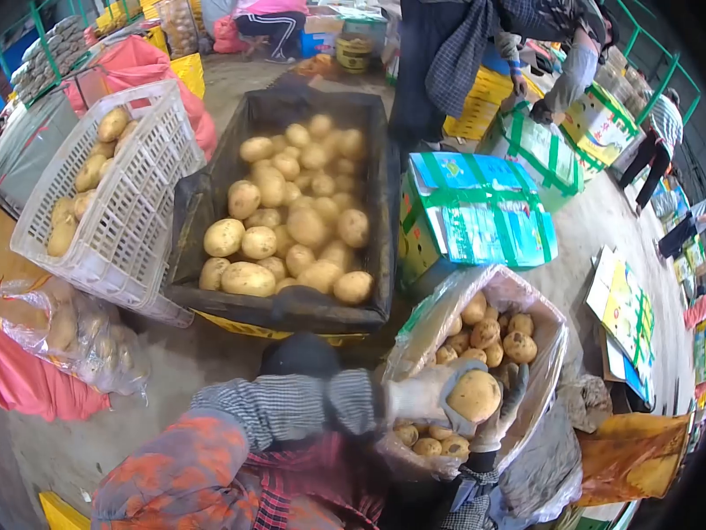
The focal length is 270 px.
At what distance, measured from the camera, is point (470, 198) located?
0.646 m

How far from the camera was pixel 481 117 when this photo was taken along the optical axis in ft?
3.511

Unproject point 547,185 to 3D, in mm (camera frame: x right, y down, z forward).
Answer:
(760, -304, 816)

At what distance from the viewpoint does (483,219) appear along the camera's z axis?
62.7cm

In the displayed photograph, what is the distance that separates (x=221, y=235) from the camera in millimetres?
494

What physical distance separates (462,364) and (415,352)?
18.0 cm

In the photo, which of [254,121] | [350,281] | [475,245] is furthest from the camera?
[254,121]

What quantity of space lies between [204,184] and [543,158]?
1.096 meters

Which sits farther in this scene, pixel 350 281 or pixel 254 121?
pixel 254 121

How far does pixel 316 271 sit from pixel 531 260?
21.95 inches

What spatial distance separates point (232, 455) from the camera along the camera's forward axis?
209 mm

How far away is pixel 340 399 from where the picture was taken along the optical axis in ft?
0.983

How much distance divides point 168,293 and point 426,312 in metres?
0.517

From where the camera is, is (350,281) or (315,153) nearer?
(350,281)

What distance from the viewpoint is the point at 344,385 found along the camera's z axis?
0.306 meters

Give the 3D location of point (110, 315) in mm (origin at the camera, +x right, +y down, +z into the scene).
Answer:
(-705, 148, 550)

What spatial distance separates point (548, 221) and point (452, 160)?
36.1 centimetres

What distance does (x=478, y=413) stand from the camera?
0.949 ft

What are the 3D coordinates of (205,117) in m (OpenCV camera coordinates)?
(-0.608, -0.634, 0.902)

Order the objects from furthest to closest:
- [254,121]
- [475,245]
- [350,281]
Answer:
1. [254,121]
2. [475,245]
3. [350,281]

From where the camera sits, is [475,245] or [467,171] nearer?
[475,245]

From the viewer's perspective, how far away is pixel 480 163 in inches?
28.72

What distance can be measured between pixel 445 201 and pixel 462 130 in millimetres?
816
